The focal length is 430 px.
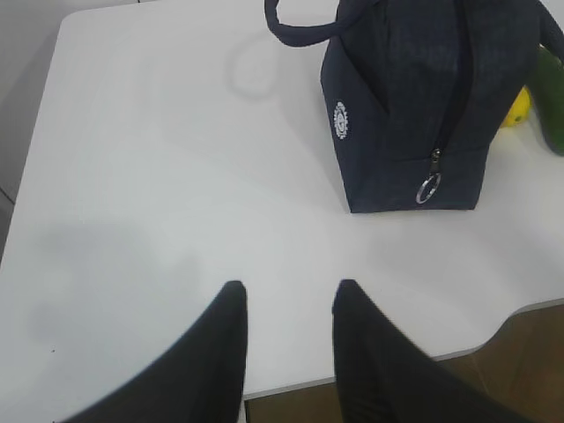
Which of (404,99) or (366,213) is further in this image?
(366,213)

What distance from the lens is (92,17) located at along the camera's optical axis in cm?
64.9

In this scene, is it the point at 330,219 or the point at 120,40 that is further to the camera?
the point at 120,40

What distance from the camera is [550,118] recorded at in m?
0.458

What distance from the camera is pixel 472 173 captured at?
14.63 inches

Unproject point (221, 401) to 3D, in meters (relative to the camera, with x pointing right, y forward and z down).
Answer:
(-0.011, 0.082, 0.038)

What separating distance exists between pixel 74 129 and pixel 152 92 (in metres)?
0.101

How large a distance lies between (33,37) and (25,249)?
0.423 m

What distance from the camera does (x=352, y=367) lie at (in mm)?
93

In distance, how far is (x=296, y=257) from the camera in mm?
396

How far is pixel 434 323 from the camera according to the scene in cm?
35.5

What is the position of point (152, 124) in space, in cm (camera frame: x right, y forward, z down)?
(-15.2, 50.8, -8.4)

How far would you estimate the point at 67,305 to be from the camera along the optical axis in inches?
14.88

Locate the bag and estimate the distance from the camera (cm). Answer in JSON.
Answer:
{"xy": [405, 88], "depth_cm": 30.3}

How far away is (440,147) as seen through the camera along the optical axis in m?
0.336

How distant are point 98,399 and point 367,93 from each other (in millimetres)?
313

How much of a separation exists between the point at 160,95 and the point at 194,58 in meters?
0.080
